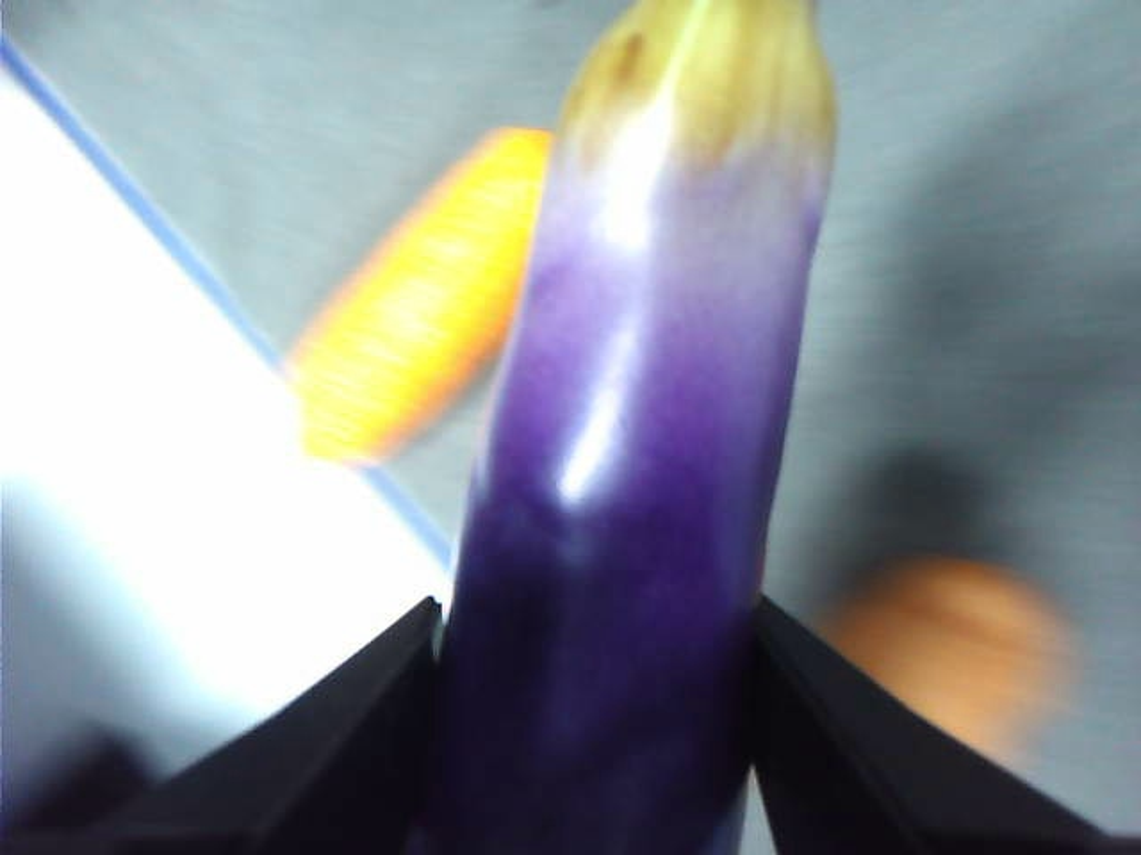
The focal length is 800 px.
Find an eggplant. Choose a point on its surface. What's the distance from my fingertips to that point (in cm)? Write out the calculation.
Where the fingertips would meet: pixel (591, 617), depth ≈ 12.3 cm
Eggplant: pixel (632, 537), depth ≈ 8.0 cm
Forward = object depth - fingertip depth = 8.0 - 12.3 = -4.3 cm
Right of the fingertips ≈ 0.4 cm
Down from the fingertips ≈ -1.8 cm
Total distance = √(forward² + right² + down²) = √((-4.3)² + 0.4² + (-1.8)²) = 4.7 cm
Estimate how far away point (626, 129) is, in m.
0.083
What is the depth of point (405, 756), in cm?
9.8
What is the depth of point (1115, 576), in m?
0.265
